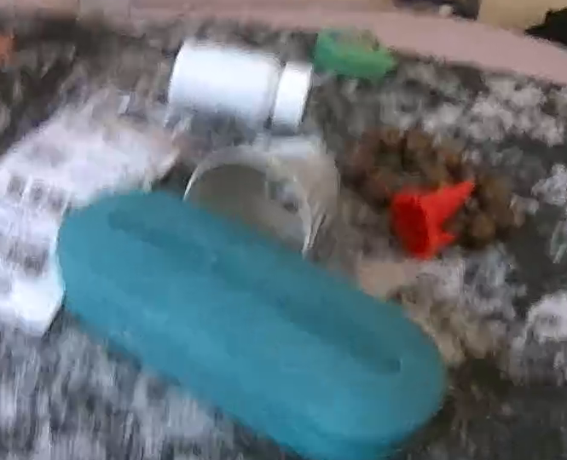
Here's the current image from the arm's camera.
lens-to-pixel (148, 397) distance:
21 centimeters.
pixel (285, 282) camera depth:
21 centimeters.
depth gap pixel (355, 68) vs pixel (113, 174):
14 centimeters.
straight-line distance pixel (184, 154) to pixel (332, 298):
16 centimeters.
